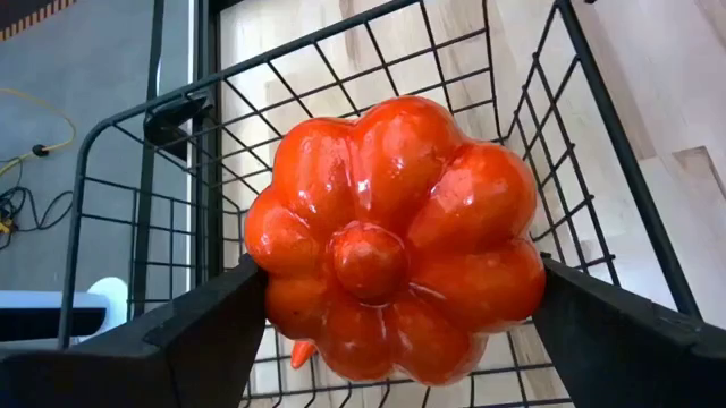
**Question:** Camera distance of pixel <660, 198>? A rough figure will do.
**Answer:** approx. 23 cm

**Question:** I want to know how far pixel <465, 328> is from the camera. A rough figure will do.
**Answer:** approx. 9 cm

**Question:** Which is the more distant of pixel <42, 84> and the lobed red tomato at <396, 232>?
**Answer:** pixel <42, 84>

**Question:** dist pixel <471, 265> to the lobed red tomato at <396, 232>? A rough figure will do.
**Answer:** approx. 2 cm

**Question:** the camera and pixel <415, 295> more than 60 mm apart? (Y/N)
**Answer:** Y

